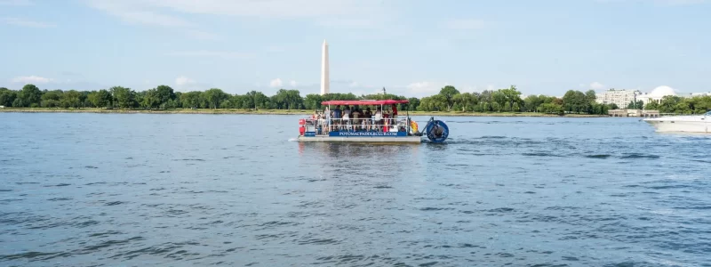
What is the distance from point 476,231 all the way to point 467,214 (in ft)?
7.94

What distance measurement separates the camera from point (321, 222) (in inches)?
676

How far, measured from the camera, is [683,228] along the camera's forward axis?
16844 millimetres

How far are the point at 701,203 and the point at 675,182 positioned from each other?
239 inches

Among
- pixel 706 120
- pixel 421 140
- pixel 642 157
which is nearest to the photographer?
pixel 642 157

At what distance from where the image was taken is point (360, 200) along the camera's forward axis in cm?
2086

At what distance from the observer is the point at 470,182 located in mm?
26141

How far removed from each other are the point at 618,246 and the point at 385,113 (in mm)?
34762

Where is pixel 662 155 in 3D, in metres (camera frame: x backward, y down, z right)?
(-40.78, 1.44, 20.25)

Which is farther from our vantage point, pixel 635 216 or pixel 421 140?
pixel 421 140

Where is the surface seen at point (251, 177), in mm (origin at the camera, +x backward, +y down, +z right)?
(-27172, 1933, -4588)

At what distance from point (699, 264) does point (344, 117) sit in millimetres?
36633

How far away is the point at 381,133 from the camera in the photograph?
156ft

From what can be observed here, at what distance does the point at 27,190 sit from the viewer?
2255 centimetres

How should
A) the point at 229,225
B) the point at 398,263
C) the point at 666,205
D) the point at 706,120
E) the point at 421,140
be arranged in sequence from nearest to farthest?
the point at 398,263 < the point at 229,225 < the point at 666,205 < the point at 421,140 < the point at 706,120

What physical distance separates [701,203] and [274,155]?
82.3 ft

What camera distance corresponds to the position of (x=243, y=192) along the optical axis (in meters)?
22.5

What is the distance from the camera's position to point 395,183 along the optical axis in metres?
25.4

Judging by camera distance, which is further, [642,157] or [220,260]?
[642,157]

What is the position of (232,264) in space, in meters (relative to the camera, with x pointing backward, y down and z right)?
(-12.89, 2.73, -2.57)

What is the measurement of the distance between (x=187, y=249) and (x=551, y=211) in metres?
11.1

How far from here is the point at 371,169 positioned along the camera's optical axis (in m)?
30.6

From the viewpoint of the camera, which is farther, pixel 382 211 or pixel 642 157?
pixel 642 157
